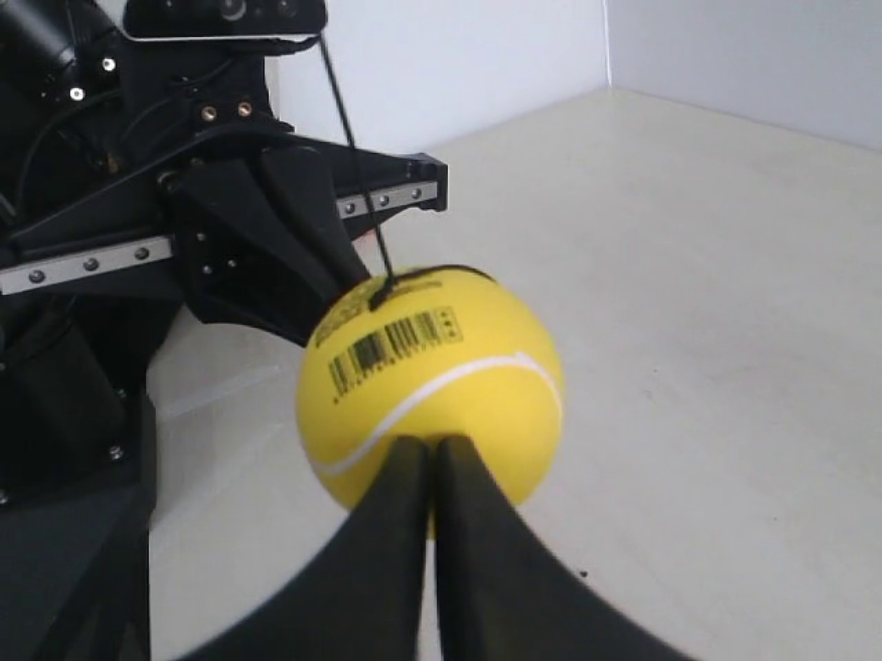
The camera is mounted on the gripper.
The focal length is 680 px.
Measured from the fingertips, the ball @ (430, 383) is 19mm away.
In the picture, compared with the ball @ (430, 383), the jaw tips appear lower.
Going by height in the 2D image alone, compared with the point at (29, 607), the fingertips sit higher.
